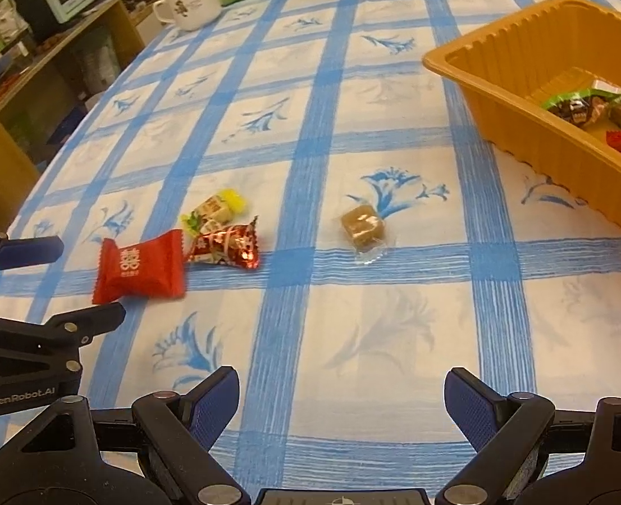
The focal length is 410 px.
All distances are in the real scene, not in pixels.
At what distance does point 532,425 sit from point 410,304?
147 mm

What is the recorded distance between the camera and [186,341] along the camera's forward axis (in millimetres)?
244

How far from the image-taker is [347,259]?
9.70 inches

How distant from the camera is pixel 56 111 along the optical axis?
48.32 inches

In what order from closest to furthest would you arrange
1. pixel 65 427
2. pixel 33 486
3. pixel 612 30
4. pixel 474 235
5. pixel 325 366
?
pixel 33 486, pixel 65 427, pixel 325 366, pixel 474 235, pixel 612 30

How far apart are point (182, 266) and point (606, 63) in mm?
390

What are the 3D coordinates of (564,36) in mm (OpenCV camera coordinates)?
(219, -196, 286)

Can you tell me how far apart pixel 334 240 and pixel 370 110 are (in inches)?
5.38

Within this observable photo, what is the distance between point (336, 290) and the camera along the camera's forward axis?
0.774ft

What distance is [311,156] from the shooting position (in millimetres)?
313

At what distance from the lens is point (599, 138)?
9.79 inches

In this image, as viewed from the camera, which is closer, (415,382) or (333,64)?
(415,382)

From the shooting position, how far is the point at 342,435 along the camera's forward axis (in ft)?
0.61

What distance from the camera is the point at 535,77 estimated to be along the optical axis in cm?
29.0

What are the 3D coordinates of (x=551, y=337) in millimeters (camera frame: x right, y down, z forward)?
(120, 42, 183)

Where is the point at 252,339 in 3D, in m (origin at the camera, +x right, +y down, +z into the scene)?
(-0.033, 0.049, 0.232)

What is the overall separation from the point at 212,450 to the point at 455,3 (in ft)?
1.75

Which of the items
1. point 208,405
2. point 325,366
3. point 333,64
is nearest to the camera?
point 208,405

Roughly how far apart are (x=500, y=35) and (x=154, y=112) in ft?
1.23

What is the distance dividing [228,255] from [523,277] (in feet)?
0.58

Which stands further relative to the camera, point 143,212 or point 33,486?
point 143,212

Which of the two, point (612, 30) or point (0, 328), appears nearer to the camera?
point (0, 328)

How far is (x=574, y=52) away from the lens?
0.30 metres
